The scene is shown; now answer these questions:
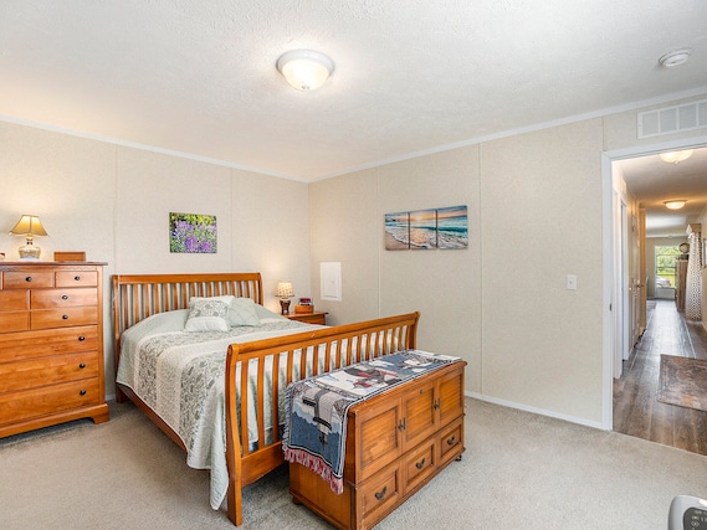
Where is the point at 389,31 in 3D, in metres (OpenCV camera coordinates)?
(0.19, -1.26, 2.02)

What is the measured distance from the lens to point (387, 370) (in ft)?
7.56

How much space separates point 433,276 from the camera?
405 cm

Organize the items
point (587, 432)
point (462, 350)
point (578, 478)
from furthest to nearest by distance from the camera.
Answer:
point (462, 350)
point (587, 432)
point (578, 478)

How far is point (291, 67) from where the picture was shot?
88.8 inches

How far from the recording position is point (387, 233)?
14.5 feet

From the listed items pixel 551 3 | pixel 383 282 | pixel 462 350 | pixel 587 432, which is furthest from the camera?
pixel 383 282

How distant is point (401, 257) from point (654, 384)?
121 inches

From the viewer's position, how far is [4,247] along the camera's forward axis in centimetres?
313

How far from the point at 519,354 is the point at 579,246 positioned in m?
1.10

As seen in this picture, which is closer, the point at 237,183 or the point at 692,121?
the point at 692,121

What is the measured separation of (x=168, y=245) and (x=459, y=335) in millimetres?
3243

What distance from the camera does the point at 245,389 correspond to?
196 cm

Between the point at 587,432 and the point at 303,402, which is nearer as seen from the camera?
the point at 303,402

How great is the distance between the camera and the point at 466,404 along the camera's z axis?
3569 millimetres

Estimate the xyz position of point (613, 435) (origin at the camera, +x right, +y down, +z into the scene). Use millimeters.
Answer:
(2018, 1323, 2900)

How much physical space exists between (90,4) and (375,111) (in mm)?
1923

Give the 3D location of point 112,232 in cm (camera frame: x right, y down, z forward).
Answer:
(-238, -32, 367)

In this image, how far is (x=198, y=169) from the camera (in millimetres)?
4258

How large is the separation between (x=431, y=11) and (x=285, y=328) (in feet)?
9.31

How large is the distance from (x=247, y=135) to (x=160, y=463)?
2823 mm

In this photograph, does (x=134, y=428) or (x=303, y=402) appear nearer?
(x=303, y=402)

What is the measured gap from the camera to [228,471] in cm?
193
